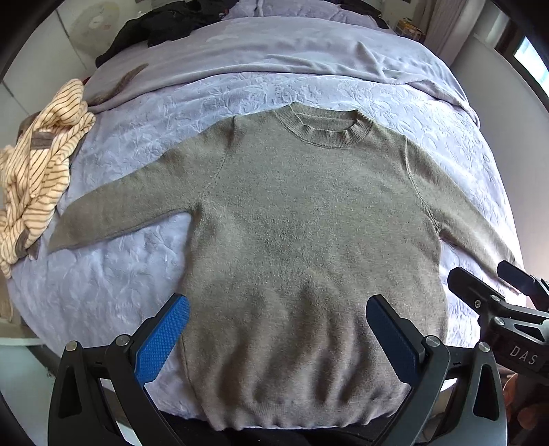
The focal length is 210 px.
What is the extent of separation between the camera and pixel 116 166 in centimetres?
34.2

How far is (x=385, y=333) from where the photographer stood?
0.271 ft

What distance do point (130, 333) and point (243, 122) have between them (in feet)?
1.334

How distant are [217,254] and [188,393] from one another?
21.9 cm

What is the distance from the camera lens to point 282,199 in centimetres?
31.1

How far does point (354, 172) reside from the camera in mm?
332

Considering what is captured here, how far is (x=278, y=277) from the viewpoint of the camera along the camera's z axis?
0.889ft

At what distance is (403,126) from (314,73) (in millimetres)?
263

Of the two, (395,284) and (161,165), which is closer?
(395,284)

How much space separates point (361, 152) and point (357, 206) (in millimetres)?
110

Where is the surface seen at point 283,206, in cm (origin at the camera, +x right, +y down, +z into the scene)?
(1.0, -3.8, 30.8)

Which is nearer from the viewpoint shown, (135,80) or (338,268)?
(338,268)

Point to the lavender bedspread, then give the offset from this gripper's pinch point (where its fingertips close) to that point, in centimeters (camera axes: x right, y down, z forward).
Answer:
(138, 281), offset (-21.6, 4.1, 14.2)

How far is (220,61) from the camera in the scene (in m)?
0.434

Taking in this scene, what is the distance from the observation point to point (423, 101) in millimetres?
410

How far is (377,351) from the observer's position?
213mm

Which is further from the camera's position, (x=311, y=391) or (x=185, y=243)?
(x=185, y=243)

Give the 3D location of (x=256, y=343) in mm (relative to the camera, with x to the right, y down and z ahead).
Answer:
(-24, 136, 232)
